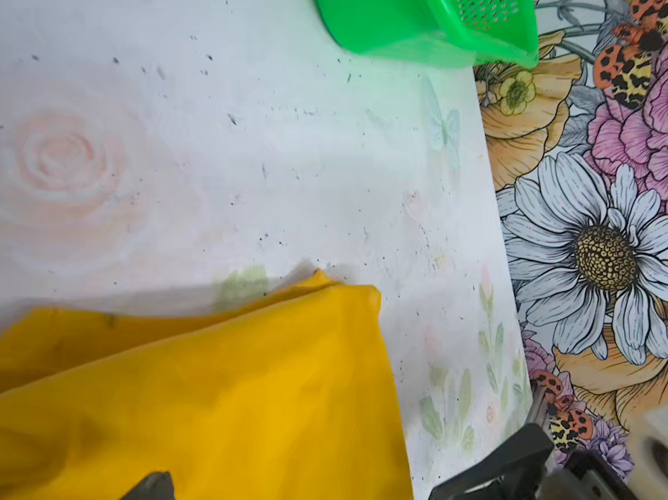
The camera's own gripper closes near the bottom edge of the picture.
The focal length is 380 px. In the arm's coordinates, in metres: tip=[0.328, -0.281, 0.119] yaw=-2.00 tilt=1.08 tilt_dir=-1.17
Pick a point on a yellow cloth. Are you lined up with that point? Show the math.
Yellow cloth: at (247, 400)
Where the gripper would land if lowered straight down: (192, 461)
Offset right in the image ≈ 0.021 m
Offset up in the image ≈ 0.019 m
Image right, in the arm's axes = (cos(yaw), sin(yaw)) = (cos(-2.00), sin(-2.00)) = (-0.416, -0.909)
Image up, in the arm's axes = (-sin(yaw), cos(yaw)) = (0.909, -0.416)
Move = offset right · image right + offset up · image up = 0.021 · (-0.416, -0.909) + 0.019 · (0.909, -0.416) = (0.009, -0.027) m
Goal = tip + move = (0.328, -0.281) + (0.009, -0.027) = (0.337, -0.308) m
Length of the move = √(0.009² + (-0.027)²) = 0.028 m
Lined up (within 0.02 m)? 0.028 ≥ 0.02, so no
